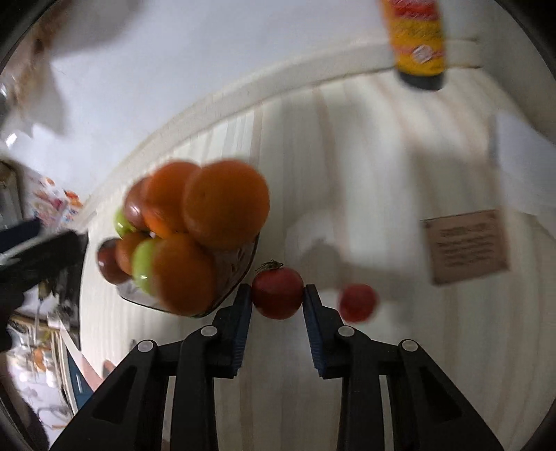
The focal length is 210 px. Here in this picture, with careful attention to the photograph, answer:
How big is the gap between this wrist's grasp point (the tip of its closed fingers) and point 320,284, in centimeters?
3.5

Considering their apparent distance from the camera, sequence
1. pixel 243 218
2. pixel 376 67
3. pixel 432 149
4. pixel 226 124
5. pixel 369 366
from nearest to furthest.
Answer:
pixel 369 366 → pixel 243 218 → pixel 432 149 → pixel 376 67 → pixel 226 124

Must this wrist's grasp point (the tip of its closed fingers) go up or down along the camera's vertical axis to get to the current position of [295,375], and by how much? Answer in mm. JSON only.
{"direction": "down", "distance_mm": 66}

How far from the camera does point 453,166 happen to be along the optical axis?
122 mm

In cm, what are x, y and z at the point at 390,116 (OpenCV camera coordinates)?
(10.7, -11.3, 15.9)

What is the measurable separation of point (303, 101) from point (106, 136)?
0.350 m

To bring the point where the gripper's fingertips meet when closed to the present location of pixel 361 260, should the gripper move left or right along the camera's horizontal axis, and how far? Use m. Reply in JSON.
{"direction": "right", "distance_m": 0.058}

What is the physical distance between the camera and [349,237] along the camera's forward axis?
0.487 ft

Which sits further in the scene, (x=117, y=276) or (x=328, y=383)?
(x=117, y=276)

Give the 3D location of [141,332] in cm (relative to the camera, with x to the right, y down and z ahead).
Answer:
(-18.2, 13.0, 22.6)

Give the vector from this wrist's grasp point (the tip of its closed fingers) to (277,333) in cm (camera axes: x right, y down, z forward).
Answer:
(-0.1, 3.7, 2.1)

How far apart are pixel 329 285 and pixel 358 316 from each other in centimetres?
3.6

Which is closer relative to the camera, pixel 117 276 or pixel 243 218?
pixel 243 218

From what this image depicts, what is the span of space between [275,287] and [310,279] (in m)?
0.049

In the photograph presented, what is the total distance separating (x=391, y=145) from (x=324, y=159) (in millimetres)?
62

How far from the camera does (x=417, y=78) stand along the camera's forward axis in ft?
0.469

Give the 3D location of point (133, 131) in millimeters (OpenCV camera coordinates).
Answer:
(-249, -181, 278)

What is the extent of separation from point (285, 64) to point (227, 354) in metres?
0.279

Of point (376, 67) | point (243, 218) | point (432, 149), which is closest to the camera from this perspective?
point (243, 218)

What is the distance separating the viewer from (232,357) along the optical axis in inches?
2.62

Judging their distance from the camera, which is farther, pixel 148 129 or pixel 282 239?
pixel 148 129

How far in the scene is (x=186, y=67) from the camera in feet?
0.625

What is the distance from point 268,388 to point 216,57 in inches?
13.59

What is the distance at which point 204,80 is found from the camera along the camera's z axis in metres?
0.216

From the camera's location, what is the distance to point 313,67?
19.4 cm

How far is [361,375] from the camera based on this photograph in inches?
2.01

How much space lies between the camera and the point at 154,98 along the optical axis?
0.227 meters
